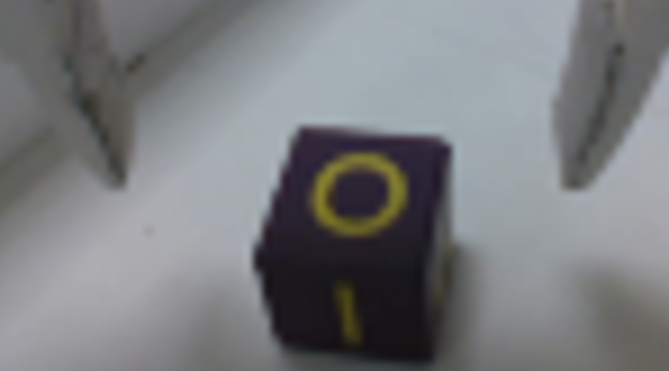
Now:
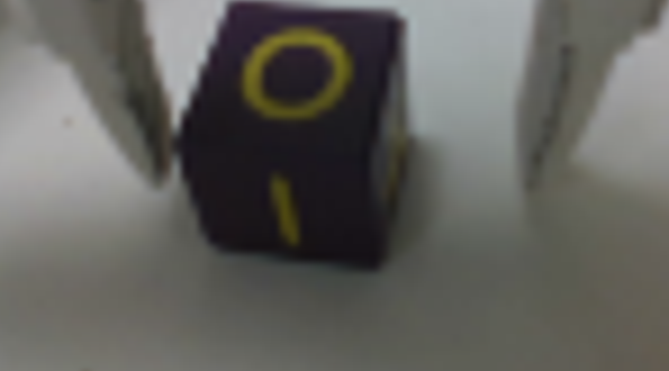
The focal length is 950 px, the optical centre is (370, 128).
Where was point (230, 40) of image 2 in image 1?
[301, 163]
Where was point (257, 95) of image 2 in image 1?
[325, 212]
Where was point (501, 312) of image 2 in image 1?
out of view
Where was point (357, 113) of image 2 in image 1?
[413, 228]
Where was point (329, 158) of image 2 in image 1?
[391, 269]
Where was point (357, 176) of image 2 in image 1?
[414, 284]
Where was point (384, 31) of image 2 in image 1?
[434, 156]
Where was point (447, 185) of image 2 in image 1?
[489, 287]
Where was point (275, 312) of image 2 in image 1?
out of view
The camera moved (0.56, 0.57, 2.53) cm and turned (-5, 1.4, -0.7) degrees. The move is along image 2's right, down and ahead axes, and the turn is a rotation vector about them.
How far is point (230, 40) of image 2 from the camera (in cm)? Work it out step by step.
Same point in image 1: (301, 163)
Lens distortion: small
With the camera's turn undone = (301, 163) rotated by (5, -1.4, 0.7) degrees = (278, 79)
Shift in x = 278 - 230 = 48 px
Pixels from centre = 278 - 370 = -92 px
Depth = (focal length · move right - pixels from centre · move ahead) / shift = (950 · 0.56 - (-92) · 2.53) / 48 = (532 - (-232.76)) / 48 = 764.76 / 48 = 15.9 cm
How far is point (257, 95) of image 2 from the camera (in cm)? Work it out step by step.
Same point in image 1: (325, 212)
Lens distortion: small
With the camera's turn undone = (325, 212) rotated by (5, -1.4, 0.7) degrees = (301, 128)
Shift in x = 301 - 257 = 44 px
Pixels from centre = 301 - 370 = -69 px
Depth = (focal length · move right - pixels from centre · move ahead) / shift = (950 · 0.56 - (-69) · 2.53) / 44 = (532 - (-174.57)) / 44 = 706.57 / 44 = 16.1 cm
